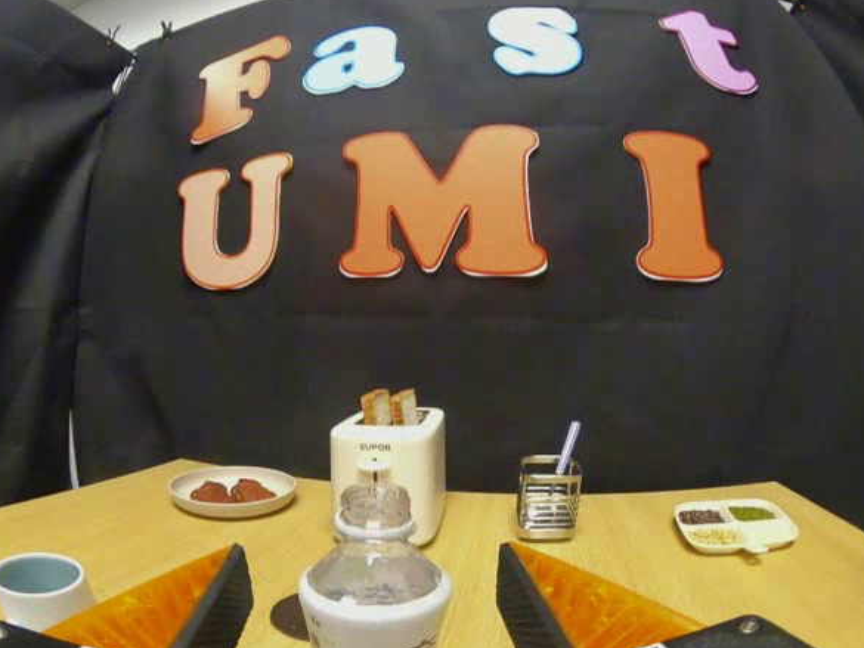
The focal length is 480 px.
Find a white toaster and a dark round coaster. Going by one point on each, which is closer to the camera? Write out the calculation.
White toaster: at (395, 450), depth: about 49.0 cm
Dark round coaster: at (288, 617), depth: about 33.6 cm
Depths: 33.6 < 49.0
Closer: dark round coaster
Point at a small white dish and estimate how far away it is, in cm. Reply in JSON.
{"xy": [223, 509], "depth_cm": 57.5}
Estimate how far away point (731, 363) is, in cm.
59.2
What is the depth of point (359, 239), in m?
0.785
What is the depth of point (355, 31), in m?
0.845
